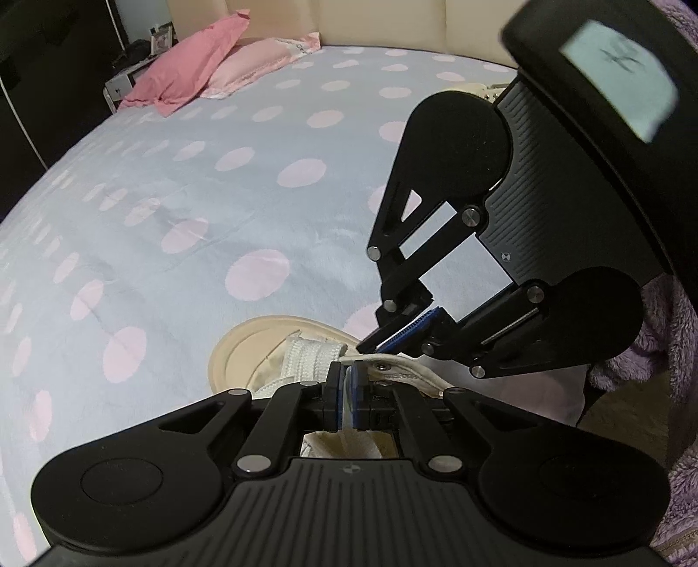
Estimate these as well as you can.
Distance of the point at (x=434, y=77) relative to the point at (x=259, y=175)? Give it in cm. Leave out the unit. 50.4
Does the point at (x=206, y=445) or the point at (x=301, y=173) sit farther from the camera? point at (x=301, y=173)
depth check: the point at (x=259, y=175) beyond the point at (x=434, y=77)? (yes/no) No
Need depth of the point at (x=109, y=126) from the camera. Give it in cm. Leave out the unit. 91.7
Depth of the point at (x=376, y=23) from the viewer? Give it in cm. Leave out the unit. 77.8
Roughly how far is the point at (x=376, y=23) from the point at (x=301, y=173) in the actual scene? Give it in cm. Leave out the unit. 78.2
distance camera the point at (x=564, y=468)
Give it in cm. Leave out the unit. 4.8
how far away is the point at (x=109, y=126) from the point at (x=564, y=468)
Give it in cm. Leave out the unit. 151.4
